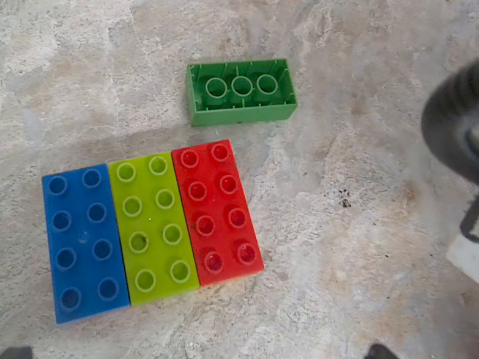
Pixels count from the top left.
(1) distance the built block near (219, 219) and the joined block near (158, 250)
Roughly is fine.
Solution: They're about 3cm apart.
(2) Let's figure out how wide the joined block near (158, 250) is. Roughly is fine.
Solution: Approximately 3cm.
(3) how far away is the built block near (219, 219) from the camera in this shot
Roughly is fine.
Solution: Roughly 20cm.
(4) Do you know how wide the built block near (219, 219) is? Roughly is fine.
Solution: Just about 3cm.
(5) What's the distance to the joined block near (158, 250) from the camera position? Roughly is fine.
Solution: 19cm, roughly.
